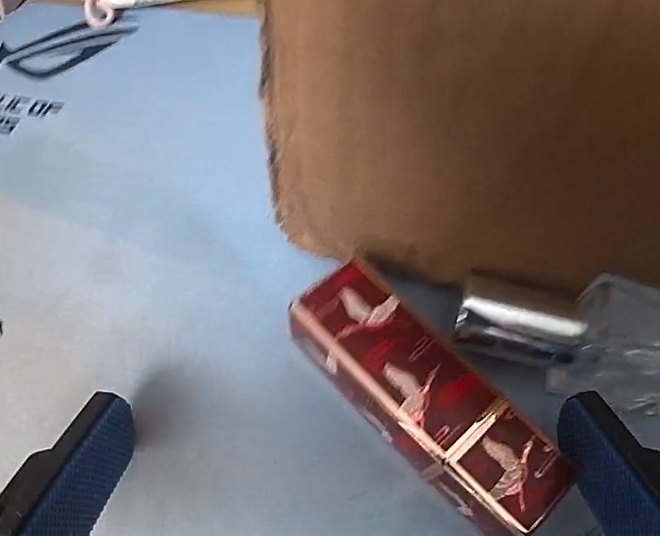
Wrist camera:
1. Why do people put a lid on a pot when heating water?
A lid keeps the heat in so the water boils faster.
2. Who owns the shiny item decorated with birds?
Can't tell from the photo.
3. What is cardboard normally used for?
It is normally used for making boxes and packaging.
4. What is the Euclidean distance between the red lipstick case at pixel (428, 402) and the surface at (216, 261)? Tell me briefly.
Just about 7.4 centimetres.
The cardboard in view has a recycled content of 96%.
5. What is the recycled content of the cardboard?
96%
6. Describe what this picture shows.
A dark red case with a bird pattern and gold-coloured trim lies on a pale blue surface between two gripper fingers, beside a brown cardboard piece and a clear object with a silver part.
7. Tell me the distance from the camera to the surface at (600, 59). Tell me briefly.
About 6.2 centimetres from the camera.
